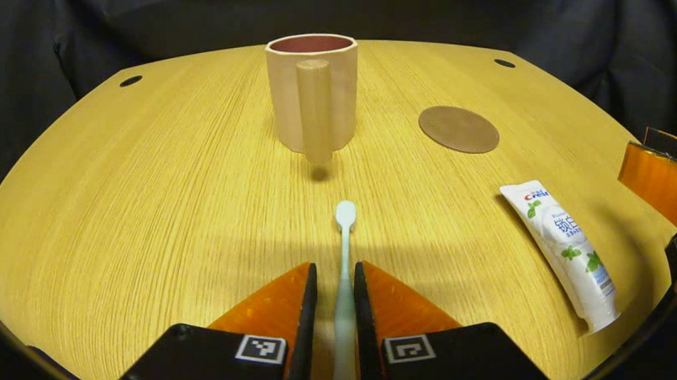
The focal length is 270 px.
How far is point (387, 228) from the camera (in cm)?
16.8
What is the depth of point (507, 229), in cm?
16.3
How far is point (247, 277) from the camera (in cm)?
13.9
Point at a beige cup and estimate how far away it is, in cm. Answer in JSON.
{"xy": [313, 86], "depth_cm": 16.0}
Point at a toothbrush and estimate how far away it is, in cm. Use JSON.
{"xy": [343, 319], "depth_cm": 10.9}
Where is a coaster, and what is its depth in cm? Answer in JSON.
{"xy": [452, 124], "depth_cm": 26.1}
